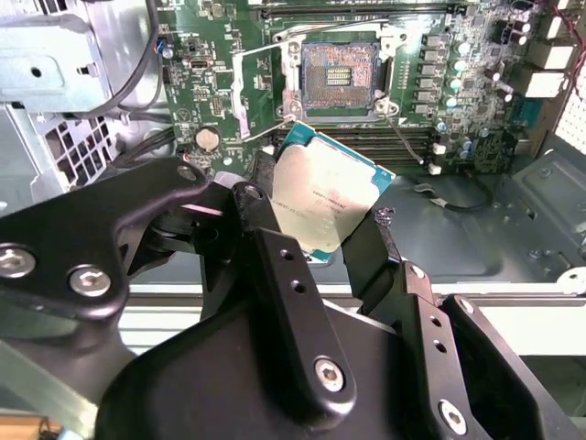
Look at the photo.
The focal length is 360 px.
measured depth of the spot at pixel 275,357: 7 cm
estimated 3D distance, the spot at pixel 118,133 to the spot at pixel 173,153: 5 cm
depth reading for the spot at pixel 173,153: 36 cm
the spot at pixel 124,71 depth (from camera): 30 cm
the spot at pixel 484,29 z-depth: 27 cm
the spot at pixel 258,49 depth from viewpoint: 28 cm
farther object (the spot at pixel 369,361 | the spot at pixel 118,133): the spot at pixel 118,133
